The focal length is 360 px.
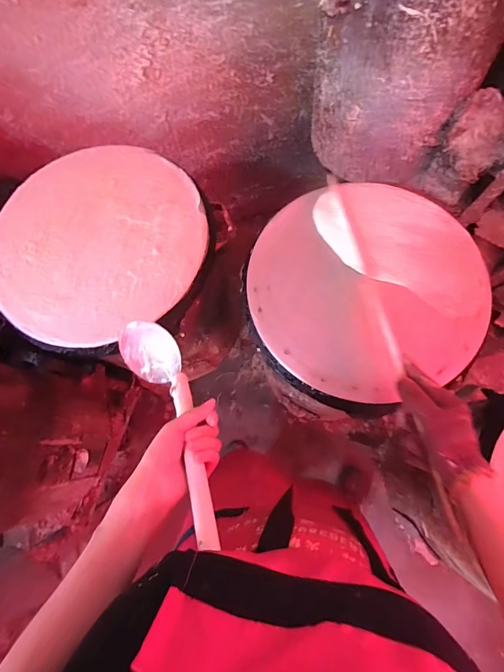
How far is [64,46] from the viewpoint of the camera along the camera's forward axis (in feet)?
2.668

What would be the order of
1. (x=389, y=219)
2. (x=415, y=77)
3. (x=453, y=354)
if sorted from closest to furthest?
(x=453, y=354)
(x=389, y=219)
(x=415, y=77)

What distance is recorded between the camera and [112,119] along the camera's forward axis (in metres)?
1.002

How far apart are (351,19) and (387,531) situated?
129.3 centimetres

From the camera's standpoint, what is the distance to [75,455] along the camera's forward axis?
82.4 cm

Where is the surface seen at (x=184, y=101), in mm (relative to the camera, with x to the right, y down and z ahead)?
(-188, -658, 994)

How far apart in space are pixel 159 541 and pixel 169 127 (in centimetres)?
108.7

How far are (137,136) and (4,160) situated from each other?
1.211 feet

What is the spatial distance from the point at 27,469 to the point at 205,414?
0.466m

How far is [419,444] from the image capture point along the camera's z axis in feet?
1.356

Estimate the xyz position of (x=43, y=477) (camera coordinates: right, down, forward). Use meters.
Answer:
(-0.413, 0.278, 0.741)

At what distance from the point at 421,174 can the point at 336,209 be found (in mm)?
464

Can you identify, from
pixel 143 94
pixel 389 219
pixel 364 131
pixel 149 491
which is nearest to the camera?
pixel 149 491

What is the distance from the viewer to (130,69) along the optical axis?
884 mm

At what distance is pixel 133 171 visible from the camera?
2.108 feet

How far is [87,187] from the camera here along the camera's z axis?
644 millimetres

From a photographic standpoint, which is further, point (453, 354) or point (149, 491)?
point (453, 354)

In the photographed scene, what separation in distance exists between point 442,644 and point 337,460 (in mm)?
1005

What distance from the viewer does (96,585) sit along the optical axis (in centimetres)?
33.8

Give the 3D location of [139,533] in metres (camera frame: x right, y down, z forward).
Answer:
(-0.109, 0.190, 0.362)

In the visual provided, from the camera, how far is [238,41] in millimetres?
878

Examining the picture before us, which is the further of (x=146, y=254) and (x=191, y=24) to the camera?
(x=191, y=24)

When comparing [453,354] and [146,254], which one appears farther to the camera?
[146,254]
